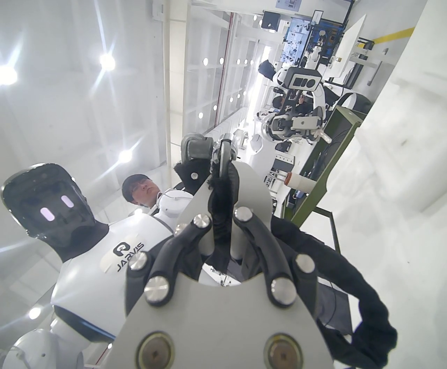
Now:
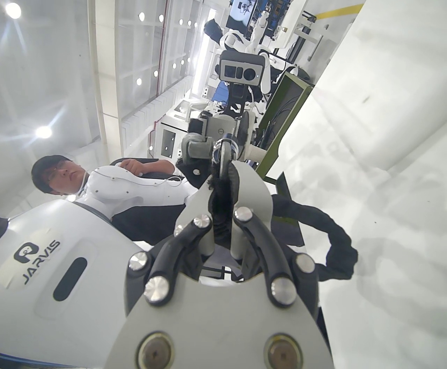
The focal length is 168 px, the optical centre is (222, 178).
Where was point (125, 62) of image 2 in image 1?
[191, 100]
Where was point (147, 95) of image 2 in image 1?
[207, 126]
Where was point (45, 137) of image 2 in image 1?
[126, 160]
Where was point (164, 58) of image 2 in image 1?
[223, 94]
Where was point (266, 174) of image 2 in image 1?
[316, 206]
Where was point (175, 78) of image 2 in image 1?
[231, 110]
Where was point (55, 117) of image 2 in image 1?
[134, 145]
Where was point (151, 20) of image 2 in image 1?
[213, 63]
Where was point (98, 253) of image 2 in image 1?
hidden
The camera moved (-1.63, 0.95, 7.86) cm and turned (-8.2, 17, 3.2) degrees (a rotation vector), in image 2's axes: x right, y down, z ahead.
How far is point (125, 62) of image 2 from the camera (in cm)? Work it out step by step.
Match in image 1: (191, 100)
Lens distortion: too large to triangulate
Estimated depth ≈ 384.3 cm
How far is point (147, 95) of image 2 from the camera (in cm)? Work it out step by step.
Match in image 1: (207, 126)
Lens distortion: small
With the camera's turn undone = (207, 126) rotated by (8.2, -17, -3.2) degrees = (147, 95)
Parallax in x = 147 − 147 = 0 px, too small to triangulate
Estimated depth ≈ 514.4 cm
